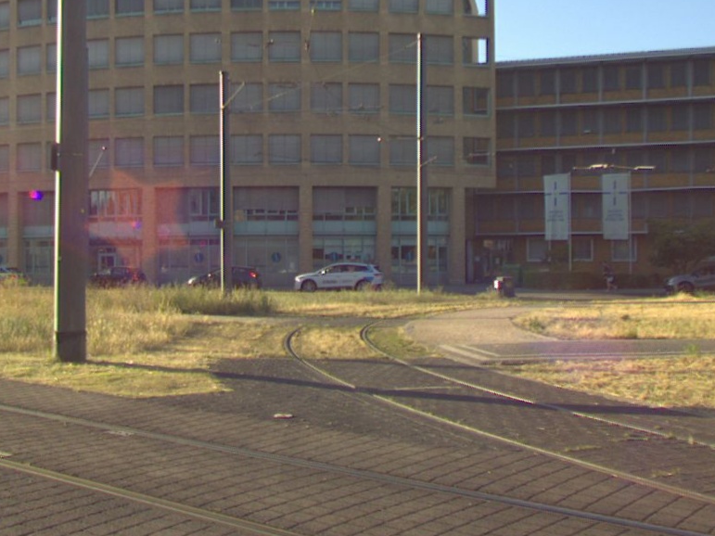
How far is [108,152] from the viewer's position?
63.9 metres

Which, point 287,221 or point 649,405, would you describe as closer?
point 649,405

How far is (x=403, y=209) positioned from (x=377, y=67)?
11574 mm

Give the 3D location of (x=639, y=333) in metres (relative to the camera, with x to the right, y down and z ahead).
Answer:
(5.22, 1.19, 18.25)

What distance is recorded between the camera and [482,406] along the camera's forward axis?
31.9 feet

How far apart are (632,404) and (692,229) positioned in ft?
171

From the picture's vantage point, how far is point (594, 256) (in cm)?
7143

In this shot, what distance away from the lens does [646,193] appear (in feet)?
226

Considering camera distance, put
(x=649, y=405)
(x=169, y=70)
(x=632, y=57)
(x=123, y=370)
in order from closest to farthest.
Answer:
(x=649, y=405), (x=123, y=370), (x=169, y=70), (x=632, y=57)

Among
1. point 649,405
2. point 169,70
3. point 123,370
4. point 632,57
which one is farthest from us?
point 632,57

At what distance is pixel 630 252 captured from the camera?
59.9 meters

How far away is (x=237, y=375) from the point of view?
1202cm

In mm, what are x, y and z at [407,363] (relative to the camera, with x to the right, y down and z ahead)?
(711, 1379, 13987)

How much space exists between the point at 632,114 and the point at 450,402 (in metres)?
64.6

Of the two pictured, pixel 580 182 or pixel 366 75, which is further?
pixel 580 182

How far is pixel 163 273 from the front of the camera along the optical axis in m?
64.1

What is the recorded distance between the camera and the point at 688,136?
70.0m

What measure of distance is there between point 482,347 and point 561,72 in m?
58.7

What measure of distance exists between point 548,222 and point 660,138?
9687mm

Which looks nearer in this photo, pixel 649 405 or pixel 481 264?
pixel 649 405

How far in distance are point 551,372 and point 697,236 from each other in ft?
158

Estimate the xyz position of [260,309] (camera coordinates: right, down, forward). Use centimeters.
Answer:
(-281, 114, 2624)

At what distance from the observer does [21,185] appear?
214 ft
